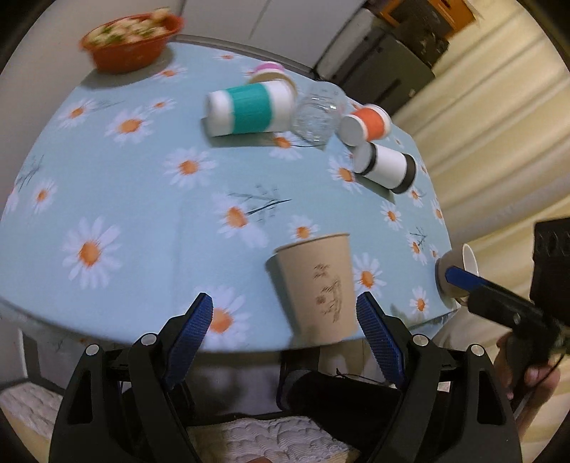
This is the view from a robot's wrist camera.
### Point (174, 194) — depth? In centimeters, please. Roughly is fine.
19 centimeters.

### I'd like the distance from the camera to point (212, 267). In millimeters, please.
187 millimeters.

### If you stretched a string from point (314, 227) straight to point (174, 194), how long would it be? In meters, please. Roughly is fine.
0.16 meters.

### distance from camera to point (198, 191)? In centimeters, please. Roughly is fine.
20 centimeters.

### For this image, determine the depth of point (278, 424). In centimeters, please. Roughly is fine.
34 centimeters.

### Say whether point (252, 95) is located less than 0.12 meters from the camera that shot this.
Nope.

